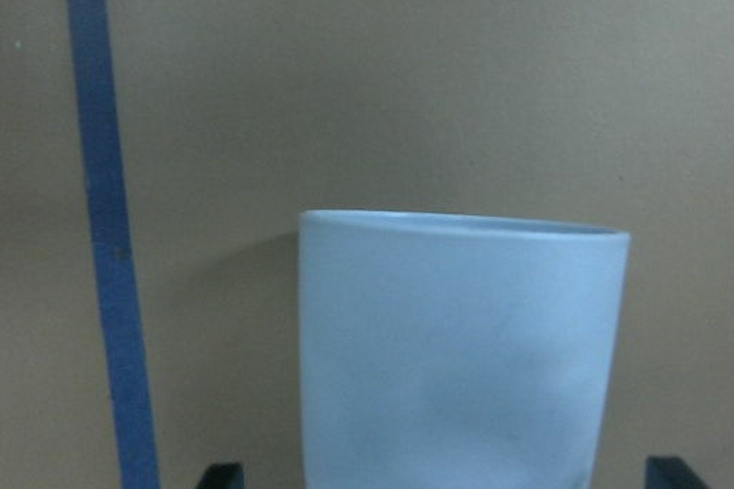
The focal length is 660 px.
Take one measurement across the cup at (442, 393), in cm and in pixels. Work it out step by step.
Real size ≈ 9.0 cm
Opposite edges: (302, 393), (605, 393)
Size in pixels = 605 − 302 = 303 px
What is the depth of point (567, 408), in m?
0.187
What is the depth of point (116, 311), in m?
0.174
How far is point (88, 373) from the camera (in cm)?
17.1
